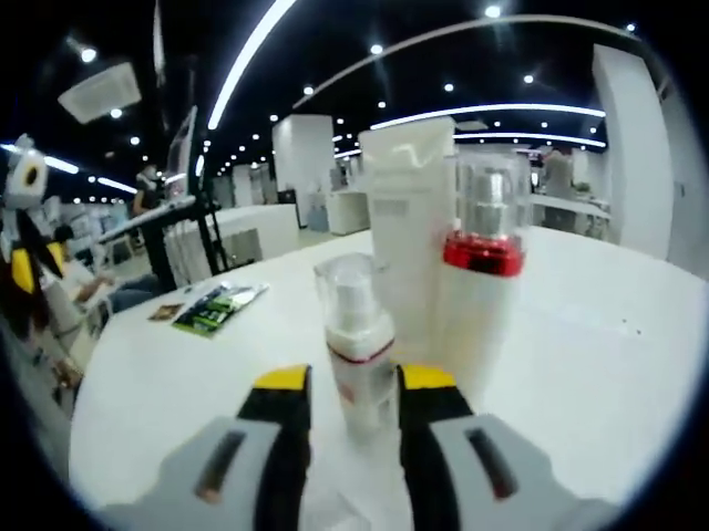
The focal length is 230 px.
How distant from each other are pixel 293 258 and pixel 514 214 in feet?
1.62

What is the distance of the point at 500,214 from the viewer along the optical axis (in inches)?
3.11

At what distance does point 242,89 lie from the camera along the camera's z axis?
8.630 ft

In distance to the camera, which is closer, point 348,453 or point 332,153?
point 348,453

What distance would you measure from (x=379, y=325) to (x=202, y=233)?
0.74 metres

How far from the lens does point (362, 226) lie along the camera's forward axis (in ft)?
12.69

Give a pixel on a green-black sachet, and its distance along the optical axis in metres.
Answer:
[216, 305], 0.318 metres

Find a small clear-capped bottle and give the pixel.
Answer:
(357,321)

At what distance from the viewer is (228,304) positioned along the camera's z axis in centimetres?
32.0

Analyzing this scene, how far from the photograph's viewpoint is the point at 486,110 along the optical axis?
11.928 ft

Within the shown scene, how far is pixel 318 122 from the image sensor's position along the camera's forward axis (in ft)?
13.82

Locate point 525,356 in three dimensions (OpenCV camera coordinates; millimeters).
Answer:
(162, 89, 162)

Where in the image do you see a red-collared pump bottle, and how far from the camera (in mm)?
(483, 299), 83 mm

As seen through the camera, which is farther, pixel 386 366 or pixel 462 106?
pixel 462 106

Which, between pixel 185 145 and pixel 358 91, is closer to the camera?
pixel 185 145

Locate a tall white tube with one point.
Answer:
(404, 211)

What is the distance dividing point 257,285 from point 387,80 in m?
4.24

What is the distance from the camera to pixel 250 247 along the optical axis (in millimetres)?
1973

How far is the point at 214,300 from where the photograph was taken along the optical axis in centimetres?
33.6

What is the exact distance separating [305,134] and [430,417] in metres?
4.97

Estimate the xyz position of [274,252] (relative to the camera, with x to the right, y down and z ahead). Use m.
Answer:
(-0.702, -0.094, 1.938)
